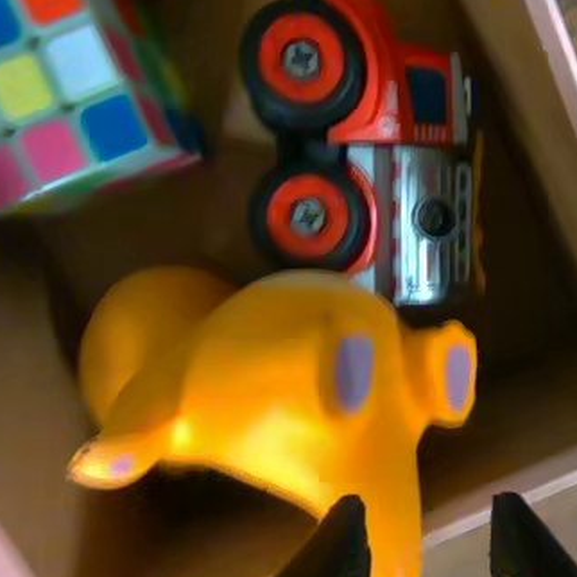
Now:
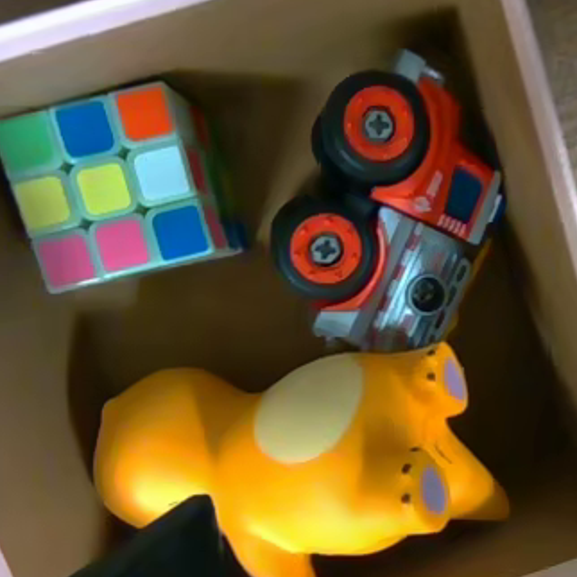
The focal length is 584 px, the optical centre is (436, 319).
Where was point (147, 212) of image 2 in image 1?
[74, 108]
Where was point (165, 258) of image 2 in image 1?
[104, 160]
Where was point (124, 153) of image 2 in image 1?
[34, 41]
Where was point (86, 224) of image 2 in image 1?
[9, 132]
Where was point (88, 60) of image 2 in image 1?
out of view
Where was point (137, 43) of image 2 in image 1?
out of view
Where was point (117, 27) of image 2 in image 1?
out of view
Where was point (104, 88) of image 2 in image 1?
out of view
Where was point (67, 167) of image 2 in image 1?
out of view
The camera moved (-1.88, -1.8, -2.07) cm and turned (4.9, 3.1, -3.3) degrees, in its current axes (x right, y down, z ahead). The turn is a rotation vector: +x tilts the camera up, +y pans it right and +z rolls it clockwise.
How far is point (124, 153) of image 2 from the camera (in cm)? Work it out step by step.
Match in image 1: (34, 41)
Lens distortion: too large to triangulate
Estimated depth ≈ 18.4 cm
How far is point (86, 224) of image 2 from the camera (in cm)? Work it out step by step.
Match in image 1: (9, 132)
Lens distortion: too large to triangulate
Estimated depth ≈ 18.6 cm
